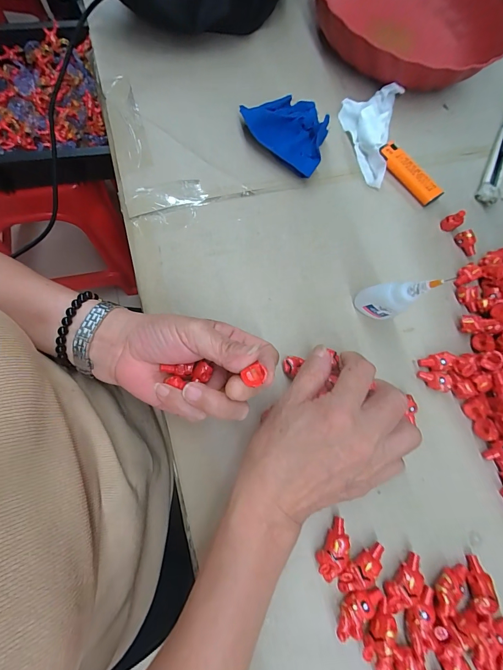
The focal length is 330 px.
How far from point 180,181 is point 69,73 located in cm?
44.2

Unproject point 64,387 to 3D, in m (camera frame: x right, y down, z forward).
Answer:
(-0.149, 0.041, 0.253)

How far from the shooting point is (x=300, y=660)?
0.860ft

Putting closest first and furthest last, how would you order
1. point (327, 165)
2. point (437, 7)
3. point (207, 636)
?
1. point (207, 636)
2. point (327, 165)
3. point (437, 7)

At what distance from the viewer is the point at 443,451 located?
30.9 cm

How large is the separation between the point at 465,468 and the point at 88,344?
1.086ft

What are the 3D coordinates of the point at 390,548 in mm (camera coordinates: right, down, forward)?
(105, 163, 282)

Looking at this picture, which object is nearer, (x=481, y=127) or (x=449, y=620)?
(x=449, y=620)

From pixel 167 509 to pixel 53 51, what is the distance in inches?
30.29

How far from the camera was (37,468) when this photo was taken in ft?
0.62

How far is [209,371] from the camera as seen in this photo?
0.25 meters

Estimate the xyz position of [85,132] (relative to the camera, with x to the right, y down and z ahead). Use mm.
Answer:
(-294, -357, 521)

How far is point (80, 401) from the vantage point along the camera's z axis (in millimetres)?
261

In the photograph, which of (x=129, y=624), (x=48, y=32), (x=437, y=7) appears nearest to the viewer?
(x=129, y=624)

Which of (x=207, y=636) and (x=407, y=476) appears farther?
(x=407, y=476)

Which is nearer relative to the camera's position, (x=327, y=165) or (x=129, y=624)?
(x=129, y=624)

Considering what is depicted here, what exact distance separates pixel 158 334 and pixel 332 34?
41.5cm

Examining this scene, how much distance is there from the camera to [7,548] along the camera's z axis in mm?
161

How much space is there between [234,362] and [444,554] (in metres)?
0.23

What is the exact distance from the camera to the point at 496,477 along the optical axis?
313mm

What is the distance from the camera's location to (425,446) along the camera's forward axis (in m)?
0.31

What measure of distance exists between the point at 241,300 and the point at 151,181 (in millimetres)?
155

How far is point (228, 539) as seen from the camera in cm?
22.8
